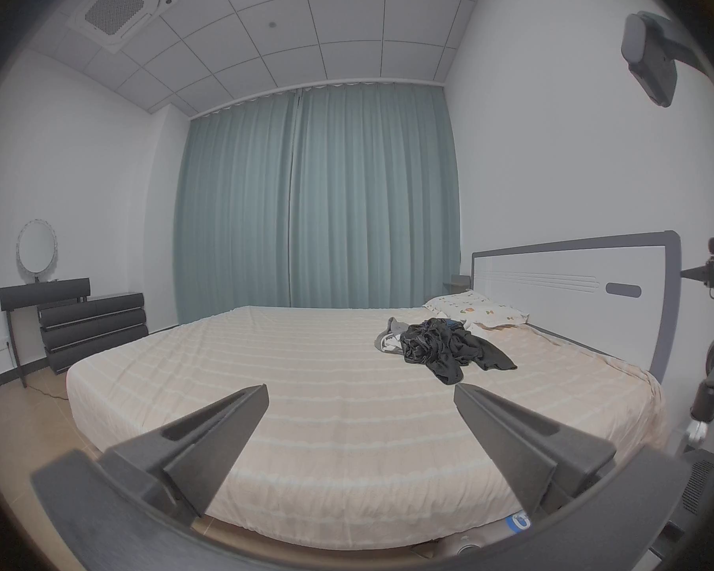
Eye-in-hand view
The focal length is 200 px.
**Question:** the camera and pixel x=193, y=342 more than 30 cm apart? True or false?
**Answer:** True

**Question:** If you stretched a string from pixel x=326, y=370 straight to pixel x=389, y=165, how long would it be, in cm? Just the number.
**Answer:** 196.0

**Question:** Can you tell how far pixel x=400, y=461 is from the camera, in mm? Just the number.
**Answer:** 282

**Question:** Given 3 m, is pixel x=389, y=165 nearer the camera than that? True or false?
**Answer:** True

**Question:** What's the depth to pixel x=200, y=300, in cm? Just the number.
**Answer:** 208.0

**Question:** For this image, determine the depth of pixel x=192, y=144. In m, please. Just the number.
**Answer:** 1.926

